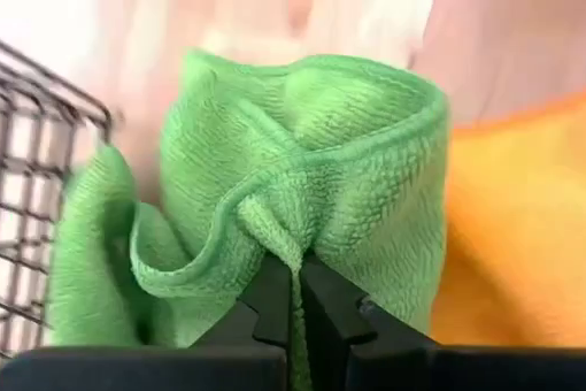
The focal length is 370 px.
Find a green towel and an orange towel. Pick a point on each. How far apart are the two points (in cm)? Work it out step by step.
Green towel: at (303, 144), depth ≈ 10.5 cm
Orange towel: at (564, 212), depth ≈ 11.0 cm
Offset across the image ≈ 8.1 cm
Depth offset = 11.0 − 10.5 = 0.5 cm
Total distance = √(offset across the image² + depth offset²) = √(8.1² + 0.5²) = 8.1 cm
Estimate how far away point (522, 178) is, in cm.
11.8
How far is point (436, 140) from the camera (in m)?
0.10
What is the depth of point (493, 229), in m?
0.12
